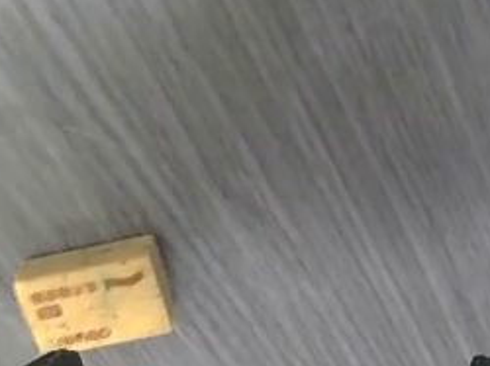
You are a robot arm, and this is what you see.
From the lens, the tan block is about 0.177 m away.
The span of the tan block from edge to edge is 0.024 m.
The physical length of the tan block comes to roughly 0.034 m.
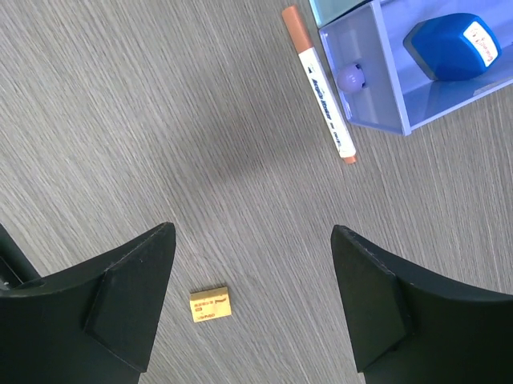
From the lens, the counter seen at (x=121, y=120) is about 0.222 m away.
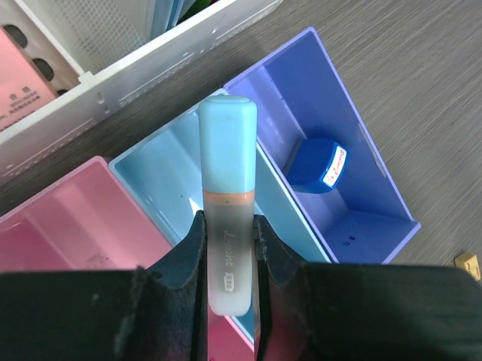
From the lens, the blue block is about 0.222 m away.
